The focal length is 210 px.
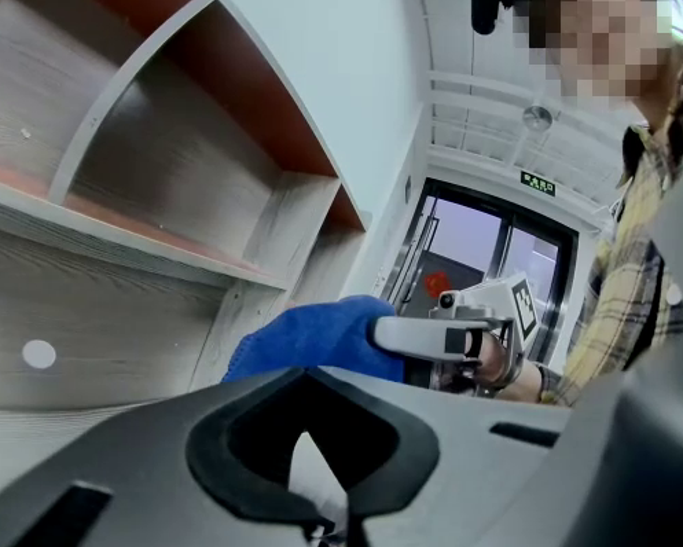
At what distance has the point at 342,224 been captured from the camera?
1.921 ft

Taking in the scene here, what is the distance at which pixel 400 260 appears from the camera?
7.674 feet

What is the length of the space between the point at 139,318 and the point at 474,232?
10.444ft

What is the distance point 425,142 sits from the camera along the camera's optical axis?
1.770m

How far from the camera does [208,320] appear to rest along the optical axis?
347 millimetres

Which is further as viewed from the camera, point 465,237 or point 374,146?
point 465,237

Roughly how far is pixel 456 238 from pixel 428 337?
294.4 cm

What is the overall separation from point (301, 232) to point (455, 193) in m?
2.648

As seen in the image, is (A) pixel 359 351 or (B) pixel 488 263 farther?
(B) pixel 488 263

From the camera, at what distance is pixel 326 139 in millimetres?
471

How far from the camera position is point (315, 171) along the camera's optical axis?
0.349m

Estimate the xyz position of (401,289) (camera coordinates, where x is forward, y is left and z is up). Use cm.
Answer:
(260.7, -76.1, -19.8)

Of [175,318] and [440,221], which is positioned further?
[440,221]

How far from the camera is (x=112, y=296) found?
0.175m

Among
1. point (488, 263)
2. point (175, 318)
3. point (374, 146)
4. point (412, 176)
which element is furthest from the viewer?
point (488, 263)

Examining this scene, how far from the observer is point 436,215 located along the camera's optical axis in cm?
270.0

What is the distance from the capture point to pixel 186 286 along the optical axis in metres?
0.280

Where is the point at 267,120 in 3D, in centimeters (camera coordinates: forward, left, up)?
(24.0, 9.7, 21.8)

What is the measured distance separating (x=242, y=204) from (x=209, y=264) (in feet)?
0.649

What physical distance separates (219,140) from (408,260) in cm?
247.3

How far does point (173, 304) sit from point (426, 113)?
2122mm

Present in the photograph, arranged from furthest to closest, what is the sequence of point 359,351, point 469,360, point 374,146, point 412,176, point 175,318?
point 412,176
point 374,146
point 175,318
point 469,360
point 359,351

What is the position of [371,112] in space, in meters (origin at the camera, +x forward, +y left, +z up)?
(0.629, -0.125, 0.565)
